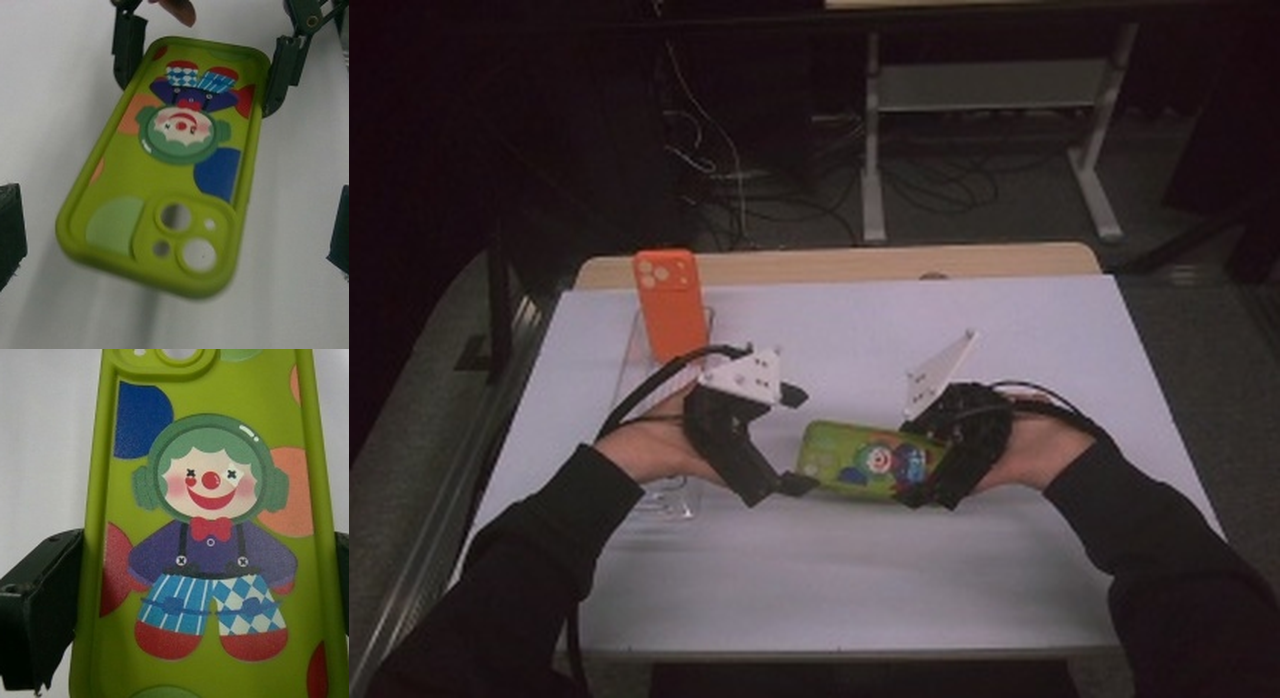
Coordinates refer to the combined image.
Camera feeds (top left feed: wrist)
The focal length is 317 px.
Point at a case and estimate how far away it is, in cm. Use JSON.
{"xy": [169, 180], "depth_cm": 14.1}
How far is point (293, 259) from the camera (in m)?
0.211
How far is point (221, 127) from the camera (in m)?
0.158
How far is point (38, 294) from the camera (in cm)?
20.0
